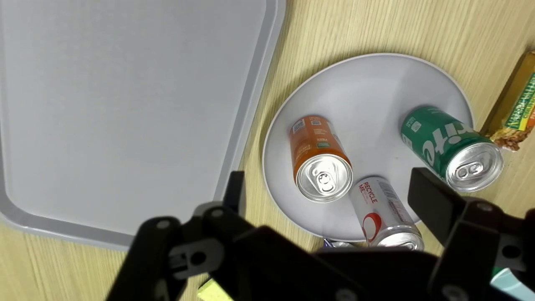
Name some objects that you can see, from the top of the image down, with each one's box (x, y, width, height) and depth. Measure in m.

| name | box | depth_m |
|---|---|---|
| gray tray | [0, 0, 285, 249] | 0.363 |
| gray round plate | [262, 54, 211, 187] | 0.362 |
| green soda can | [400, 106, 104, 86] | 0.283 |
| silver soda can | [289, 115, 64, 88] | 0.287 |
| silver soda can | [349, 176, 75, 74] | 0.335 |

